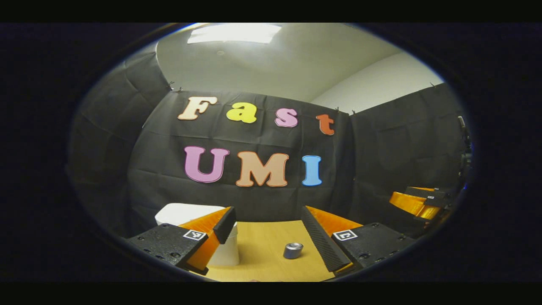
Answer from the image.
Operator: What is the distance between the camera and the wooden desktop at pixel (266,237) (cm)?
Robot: Maybe 60.7 cm.
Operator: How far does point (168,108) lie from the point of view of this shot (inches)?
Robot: Looks like 29.6 in.
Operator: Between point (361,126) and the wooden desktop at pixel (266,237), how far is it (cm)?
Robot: Estimated: 110.2 cm.
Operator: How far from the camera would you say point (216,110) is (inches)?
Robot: About 33.4 in.
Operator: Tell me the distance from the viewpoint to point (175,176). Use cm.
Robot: That's 70.1 cm.
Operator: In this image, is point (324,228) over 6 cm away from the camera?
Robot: yes
